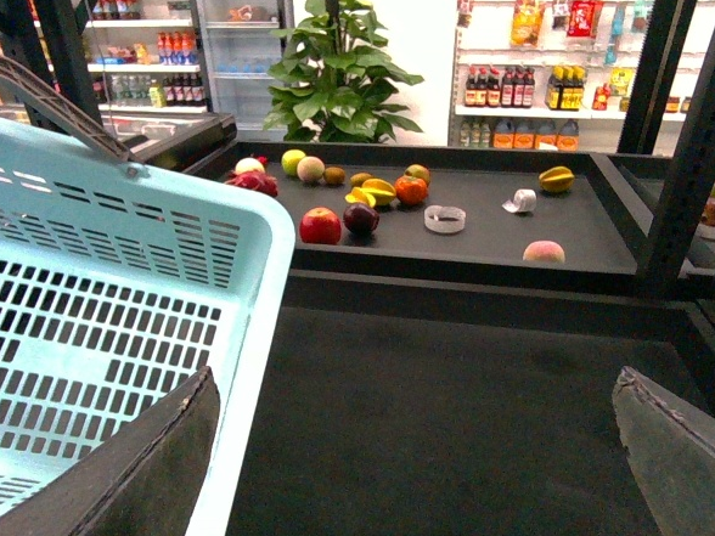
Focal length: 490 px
From where the camera stands, is pixel 567,250 or pixel 72,316 closer? Pixel 72,316
From where the camera stands, is pixel 360,370 or pixel 40,253 closer? Pixel 40,253
From where the camera stands, is pixel 333,173 or pixel 161,370 closer? Pixel 161,370
What depth would a depth sensor at the camera report for pixel 96,311 in cm? Round it. Say it as you would aloud. Forty-five centimetres
Not the pixel distance, the real one: how far is pixel 333,173 from pixel 72,316 in cm? Round it. Say it as you would aloud. One hundred two centimetres
